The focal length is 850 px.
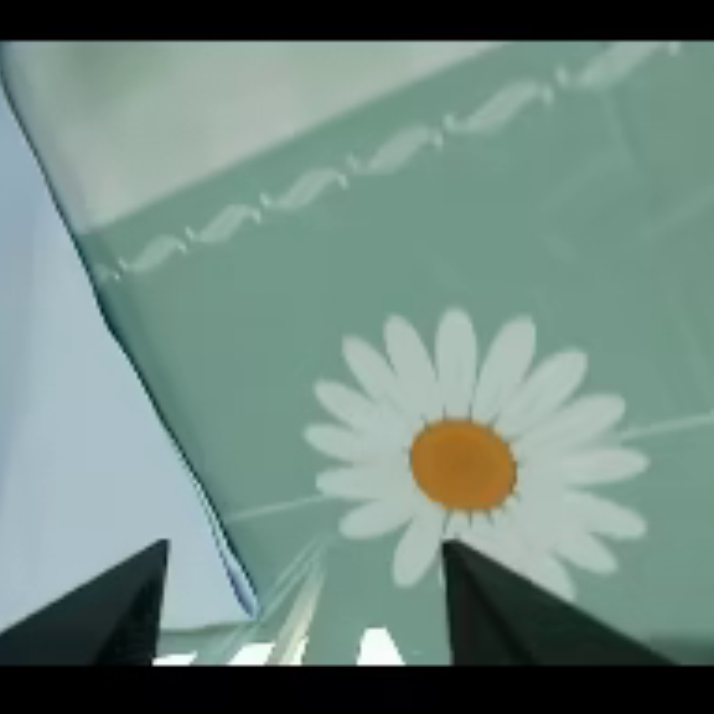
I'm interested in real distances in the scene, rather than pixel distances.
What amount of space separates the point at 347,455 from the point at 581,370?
0.094 metres

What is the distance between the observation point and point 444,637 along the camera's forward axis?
13.23 inches

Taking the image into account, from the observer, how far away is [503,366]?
0.953 ft

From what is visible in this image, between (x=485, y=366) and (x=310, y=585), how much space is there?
5.01 inches

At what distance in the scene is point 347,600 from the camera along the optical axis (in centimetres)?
34.8

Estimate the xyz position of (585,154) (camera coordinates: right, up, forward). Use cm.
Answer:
(6.8, 6.1, 26.5)

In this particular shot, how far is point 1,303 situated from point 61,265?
4.0 cm

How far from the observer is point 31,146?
0.339 metres

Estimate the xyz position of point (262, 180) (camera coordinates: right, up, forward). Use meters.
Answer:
(-0.034, 0.063, 0.308)

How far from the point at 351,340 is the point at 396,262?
0.034 m

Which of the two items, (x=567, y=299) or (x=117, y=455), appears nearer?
(x=567, y=299)

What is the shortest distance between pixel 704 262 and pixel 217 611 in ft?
0.815

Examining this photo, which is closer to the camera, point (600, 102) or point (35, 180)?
point (600, 102)

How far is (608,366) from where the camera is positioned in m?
0.278

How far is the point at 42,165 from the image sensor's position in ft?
1.115

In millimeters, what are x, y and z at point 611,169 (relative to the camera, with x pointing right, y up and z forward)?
(75, 56, 263)

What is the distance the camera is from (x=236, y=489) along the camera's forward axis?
35.1 centimetres

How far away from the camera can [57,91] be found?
0.328 m

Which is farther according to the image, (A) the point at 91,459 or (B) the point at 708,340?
(A) the point at 91,459

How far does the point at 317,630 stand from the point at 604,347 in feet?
0.571

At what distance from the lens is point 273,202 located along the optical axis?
0.308m
